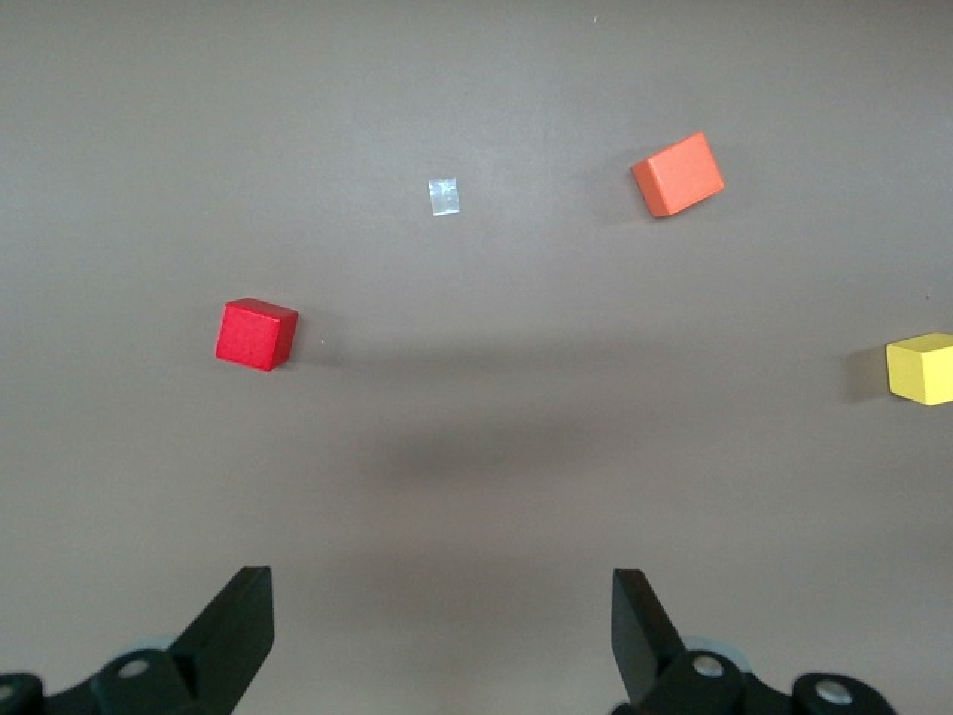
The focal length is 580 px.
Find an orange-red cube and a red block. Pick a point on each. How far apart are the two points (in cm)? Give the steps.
Orange-red cube: at (676, 178), depth: about 46.6 cm
Red block: at (256, 335), depth: about 48.7 cm
Offset across the image: about 37.1 cm
Depth offset = 48.7 - 46.6 = 2.1 cm
Total distance = sqrt(offset across the image^2 + depth offset^2) = sqrt(37.1^2 + 2.1^2) = 37.2 cm
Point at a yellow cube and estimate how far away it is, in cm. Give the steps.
Position in the image: (918, 361)
Edge pixels: (919, 337), (919, 401)
Apparent span = 401 - 337 = 64 px
Actual span: about 5.9 cm
Distance = focal length * actual span / apparent span = 580 * 5.9 / 64 = 53.5 cm
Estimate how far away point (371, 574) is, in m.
0.584
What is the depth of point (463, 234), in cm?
51.9
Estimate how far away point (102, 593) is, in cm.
58.7
